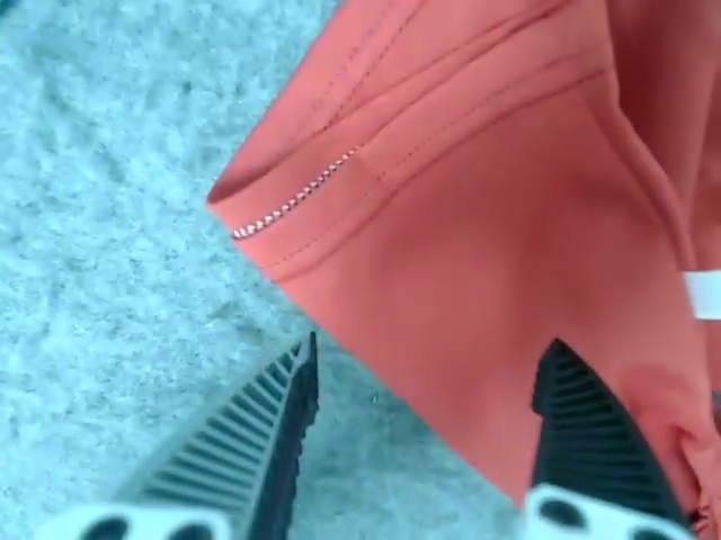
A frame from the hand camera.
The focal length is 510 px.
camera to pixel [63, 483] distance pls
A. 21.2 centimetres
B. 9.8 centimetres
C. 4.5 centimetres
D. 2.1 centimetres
A
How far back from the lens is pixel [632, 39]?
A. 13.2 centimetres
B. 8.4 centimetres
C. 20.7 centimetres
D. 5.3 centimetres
A
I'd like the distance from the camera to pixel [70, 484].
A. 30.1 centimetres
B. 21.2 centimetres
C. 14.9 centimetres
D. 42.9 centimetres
B
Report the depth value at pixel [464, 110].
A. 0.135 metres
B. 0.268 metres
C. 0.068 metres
A
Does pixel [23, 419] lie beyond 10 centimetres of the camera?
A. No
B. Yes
B
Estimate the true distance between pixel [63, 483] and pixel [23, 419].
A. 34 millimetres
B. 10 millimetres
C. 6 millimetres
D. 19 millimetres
A
